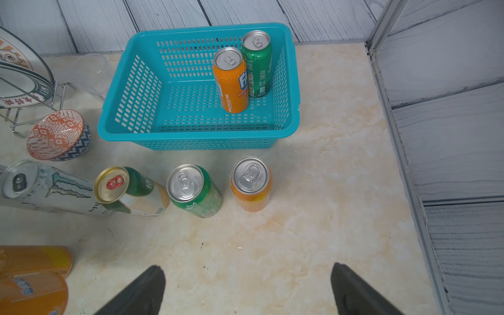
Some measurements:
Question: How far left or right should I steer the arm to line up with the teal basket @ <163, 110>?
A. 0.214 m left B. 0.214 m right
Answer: A.

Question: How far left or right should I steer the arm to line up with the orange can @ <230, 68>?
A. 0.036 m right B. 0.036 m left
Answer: B.

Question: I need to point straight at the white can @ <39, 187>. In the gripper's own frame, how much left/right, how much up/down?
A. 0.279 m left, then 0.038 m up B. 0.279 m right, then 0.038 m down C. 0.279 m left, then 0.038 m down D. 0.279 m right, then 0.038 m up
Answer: C.

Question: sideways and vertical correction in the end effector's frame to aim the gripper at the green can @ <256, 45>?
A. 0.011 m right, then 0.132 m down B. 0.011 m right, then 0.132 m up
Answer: B.

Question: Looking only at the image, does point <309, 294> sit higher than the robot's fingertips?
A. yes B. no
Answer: B.

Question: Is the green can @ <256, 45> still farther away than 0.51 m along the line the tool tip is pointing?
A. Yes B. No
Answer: B.

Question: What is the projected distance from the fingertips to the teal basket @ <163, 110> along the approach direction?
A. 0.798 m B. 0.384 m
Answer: B.

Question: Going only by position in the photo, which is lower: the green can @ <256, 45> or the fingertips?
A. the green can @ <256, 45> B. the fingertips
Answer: B.

